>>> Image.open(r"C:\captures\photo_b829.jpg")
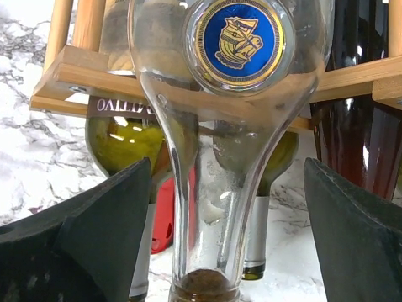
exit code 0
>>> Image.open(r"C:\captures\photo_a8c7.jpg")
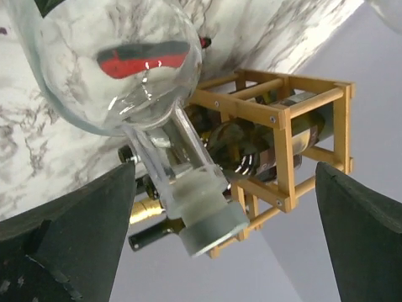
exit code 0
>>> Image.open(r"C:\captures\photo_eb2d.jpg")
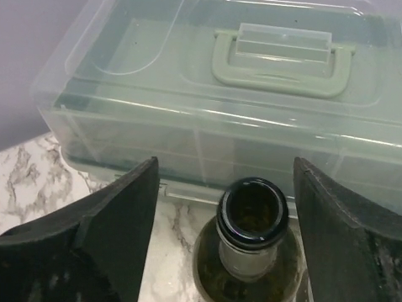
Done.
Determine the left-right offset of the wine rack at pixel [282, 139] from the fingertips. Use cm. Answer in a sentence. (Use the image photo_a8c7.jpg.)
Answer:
The left/right displacement of the wine rack at pixel [282, 139] relative to the tool tip is 5 cm to the right.
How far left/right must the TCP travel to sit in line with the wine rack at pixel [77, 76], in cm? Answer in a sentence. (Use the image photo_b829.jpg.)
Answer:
Centering the tool tip on the wine rack at pixel [77, 76] calls for a sideways translation of 7 cm to the left.
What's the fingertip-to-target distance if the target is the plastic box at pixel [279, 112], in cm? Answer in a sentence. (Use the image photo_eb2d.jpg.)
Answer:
The distance from the fingertips to the plastic box at pixel [279, 112] is 11 cm.
